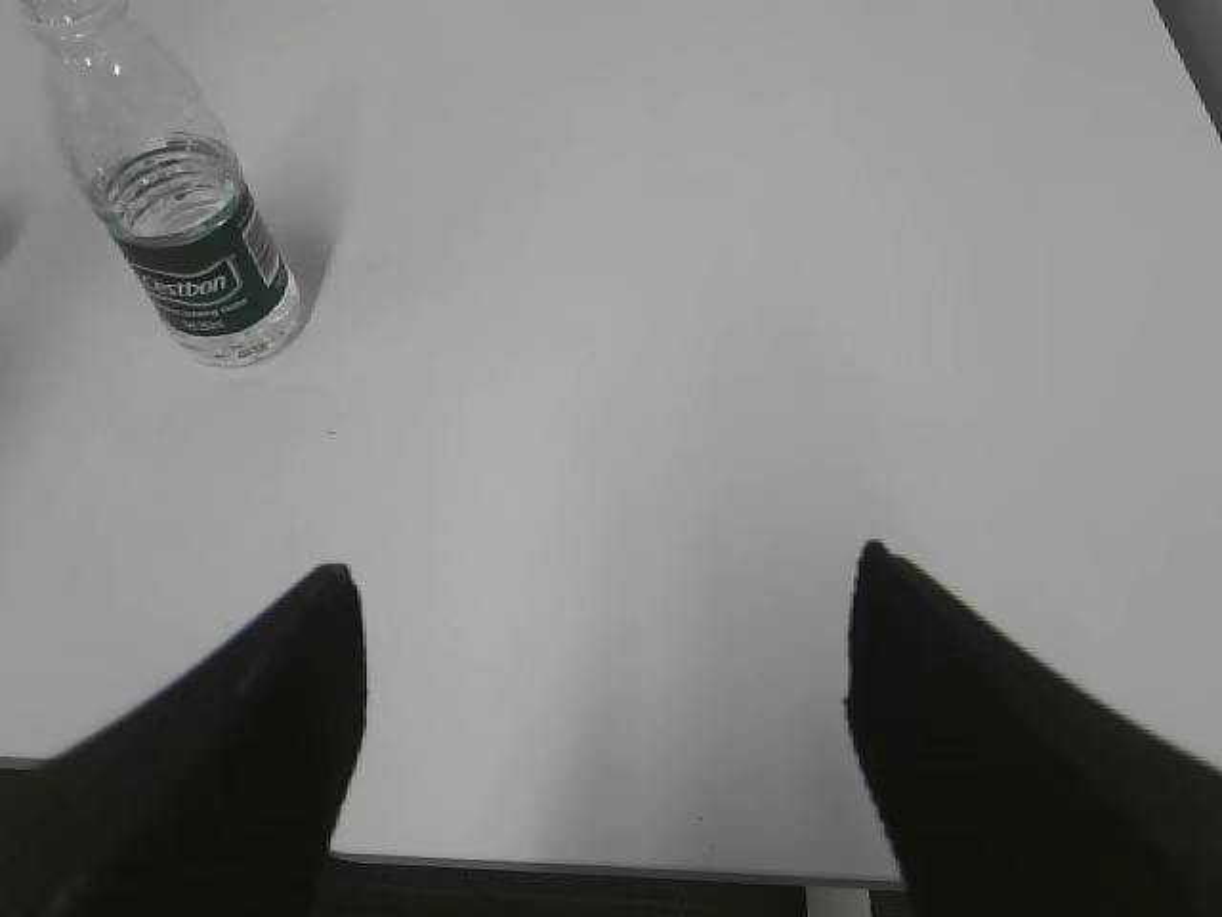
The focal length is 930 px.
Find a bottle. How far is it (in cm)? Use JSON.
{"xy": [149, 157], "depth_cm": 34.0}
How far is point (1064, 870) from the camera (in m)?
0.070
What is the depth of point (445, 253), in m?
0.466
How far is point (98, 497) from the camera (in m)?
0.391
